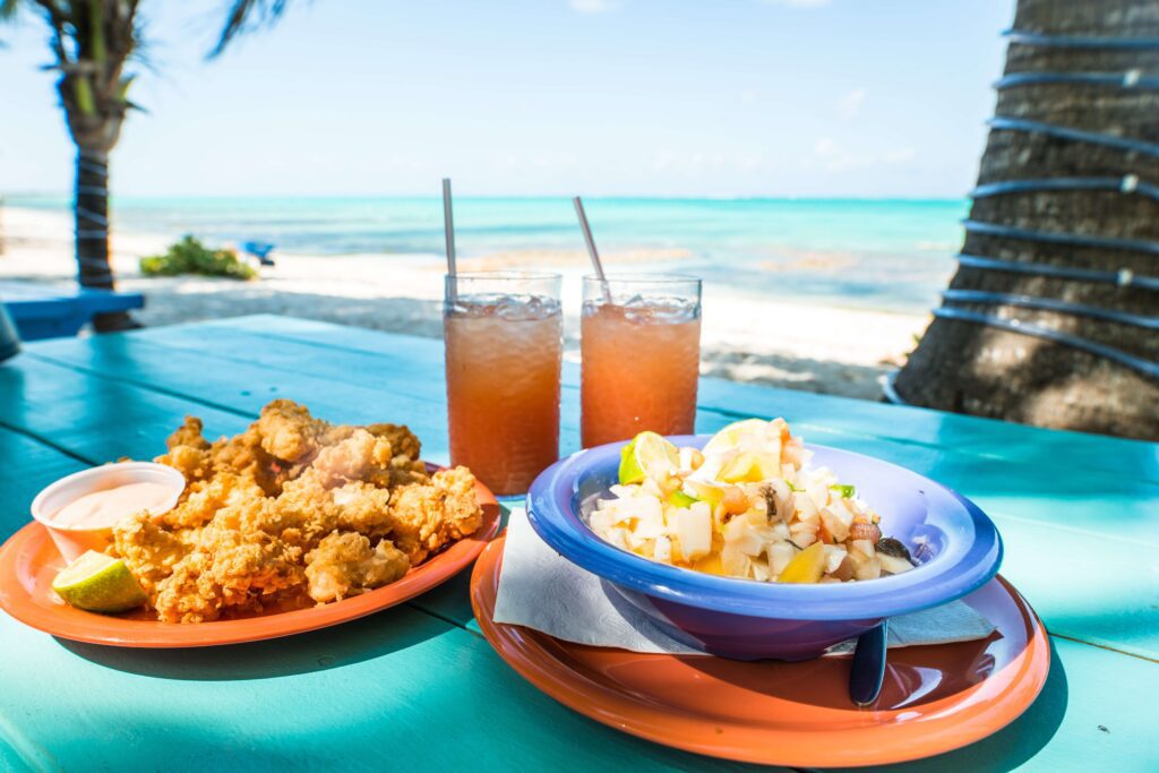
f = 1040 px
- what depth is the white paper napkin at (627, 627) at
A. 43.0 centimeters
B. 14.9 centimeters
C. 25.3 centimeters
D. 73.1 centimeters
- A. 43.0 centimeters
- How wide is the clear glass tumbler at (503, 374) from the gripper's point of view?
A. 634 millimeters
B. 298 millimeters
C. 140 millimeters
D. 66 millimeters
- D. 66 millimeters
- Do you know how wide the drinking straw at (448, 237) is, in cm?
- 0.5 centimeters
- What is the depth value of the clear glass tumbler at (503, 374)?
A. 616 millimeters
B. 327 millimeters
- A. 616 millimeters
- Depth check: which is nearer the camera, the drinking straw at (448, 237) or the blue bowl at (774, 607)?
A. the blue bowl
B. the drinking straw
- A. the blue bowl
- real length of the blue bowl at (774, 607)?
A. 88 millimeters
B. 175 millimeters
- B. 175 millimeters
